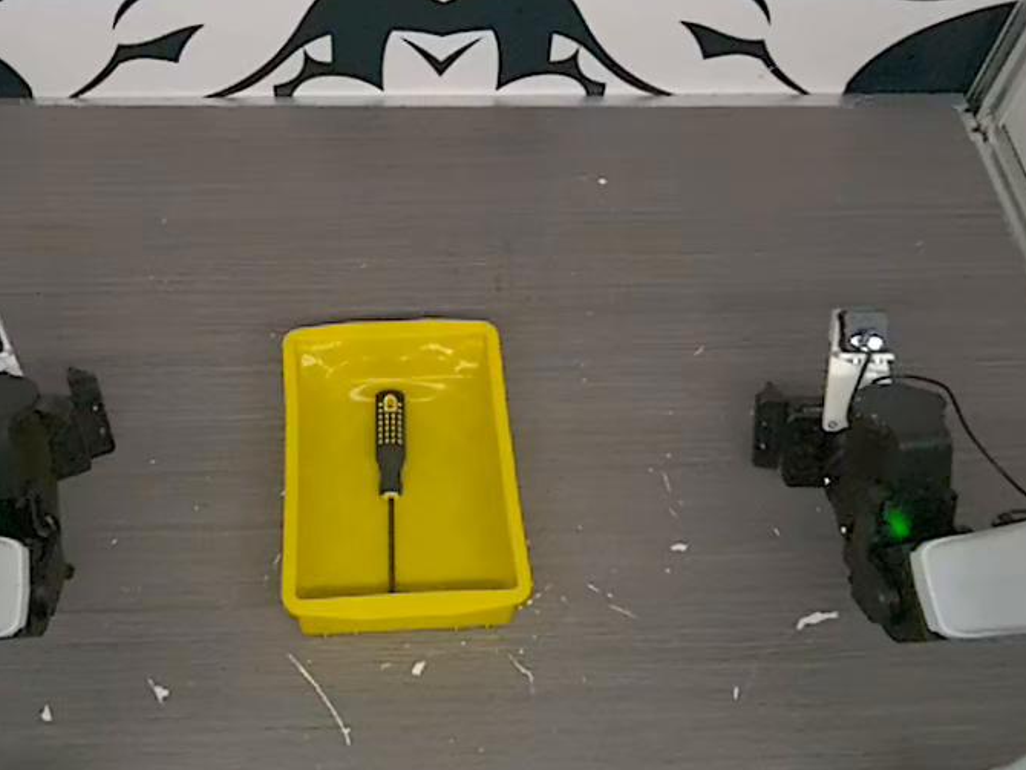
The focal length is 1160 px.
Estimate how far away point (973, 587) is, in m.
0.65
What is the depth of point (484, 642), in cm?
87.7
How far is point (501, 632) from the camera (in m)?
0.88
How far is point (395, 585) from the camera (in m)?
0.90
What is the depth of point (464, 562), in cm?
91.4
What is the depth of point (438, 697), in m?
0.85
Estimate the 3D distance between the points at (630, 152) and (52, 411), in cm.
70.8
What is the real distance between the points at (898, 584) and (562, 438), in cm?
32.3
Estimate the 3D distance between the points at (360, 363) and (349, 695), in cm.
28.5
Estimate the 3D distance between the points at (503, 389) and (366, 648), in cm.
22.4
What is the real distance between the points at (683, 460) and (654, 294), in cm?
16.8
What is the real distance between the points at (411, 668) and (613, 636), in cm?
15.6
